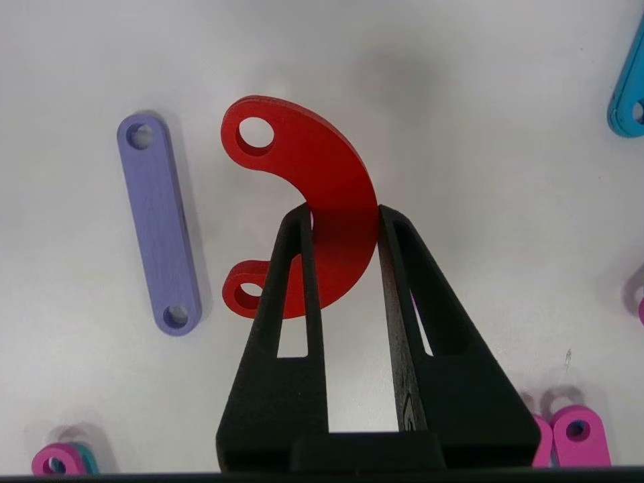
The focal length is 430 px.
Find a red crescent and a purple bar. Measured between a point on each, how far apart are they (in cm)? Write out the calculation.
Red crescent: pixel (320, 194), depth ≈ 12.1 cm
Purple bar: pixel (157, 225), depth ≈ 16.8 cm
Difference in the image plane ≈ 6.3 cm
Depth difference = 16.8 − 12.1 = 4.7 cm
Straight-line distance = √(difference in the image plane² + depth difference²) = √(6.3² + 4.7²) = 7.9 cm
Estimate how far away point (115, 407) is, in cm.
18.6
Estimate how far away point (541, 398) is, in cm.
17.9
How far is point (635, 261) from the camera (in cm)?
17.2
